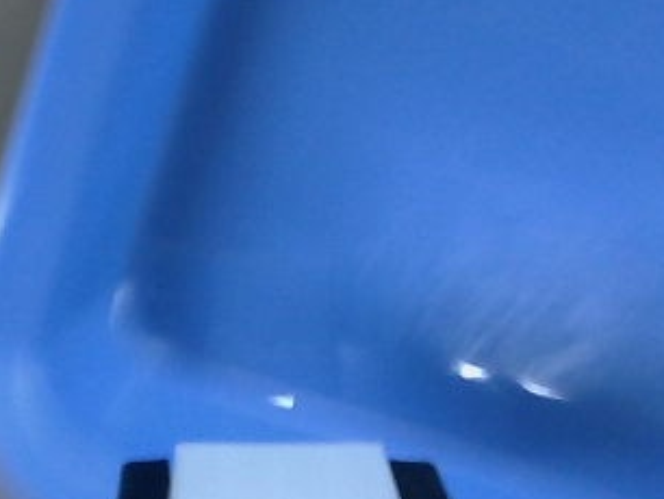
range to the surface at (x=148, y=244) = 207 millimeters
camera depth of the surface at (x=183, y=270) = 209 millimeters
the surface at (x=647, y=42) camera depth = 206 millimeters
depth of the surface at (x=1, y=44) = 198 millimeters
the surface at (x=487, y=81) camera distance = 205 millimeters
